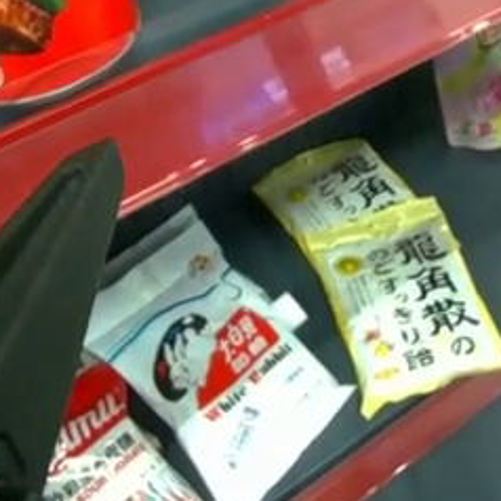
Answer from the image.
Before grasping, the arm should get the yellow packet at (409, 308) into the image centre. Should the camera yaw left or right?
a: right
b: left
a: right
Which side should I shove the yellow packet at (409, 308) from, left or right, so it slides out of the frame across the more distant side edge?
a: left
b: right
b: right
